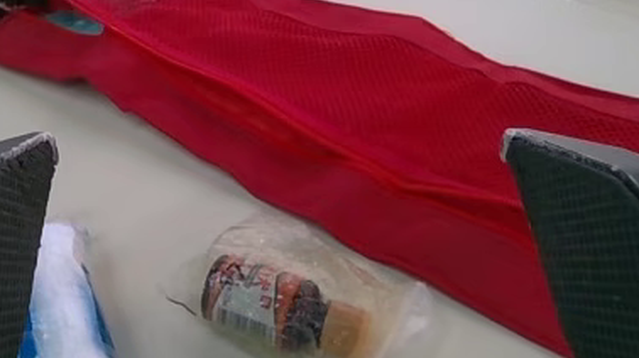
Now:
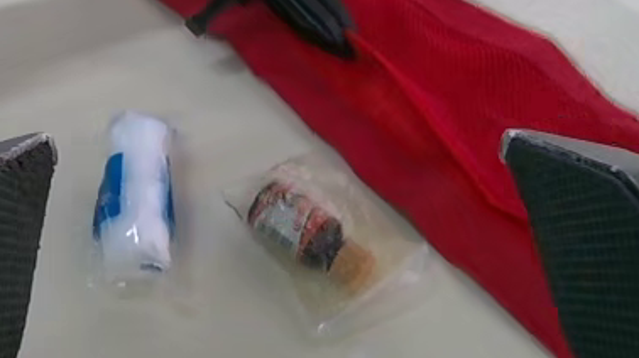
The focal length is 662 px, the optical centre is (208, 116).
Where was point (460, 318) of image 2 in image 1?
[492, 357]
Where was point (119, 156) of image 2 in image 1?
hidden
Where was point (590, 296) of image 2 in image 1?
on the gripper
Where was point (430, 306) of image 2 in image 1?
[452, 353]
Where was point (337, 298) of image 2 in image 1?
out of view
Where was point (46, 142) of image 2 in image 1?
on the gripper
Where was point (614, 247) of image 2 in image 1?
on the gripper
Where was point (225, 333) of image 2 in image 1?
out of view
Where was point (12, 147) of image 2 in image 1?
on the gripper
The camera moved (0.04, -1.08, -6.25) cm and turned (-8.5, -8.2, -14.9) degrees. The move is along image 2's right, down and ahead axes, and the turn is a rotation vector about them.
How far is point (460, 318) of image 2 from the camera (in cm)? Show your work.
In image 1: (492, 357)
Lens distortion: small
Without the rotation = (492, 357) rotated by (8.5, 8.2, 14.9) degrees = (531, 341)
Shift in x = 531 - 460 = 71 px
Pixels from centre = 531 - 208 = 323 px
Depth = (focal length · move right - pixels from centre · move ahead) / shift = (662 · 0.04 - 323 · (-6.25)) / 71 = (26.48 - (-2018.75)) / 71 = 2045.23 / 71 = 28.8 cm
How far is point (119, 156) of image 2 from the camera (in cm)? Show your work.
In image 1: hidden, so can't triangulate
Depth by eye ≈ 32.4 cm
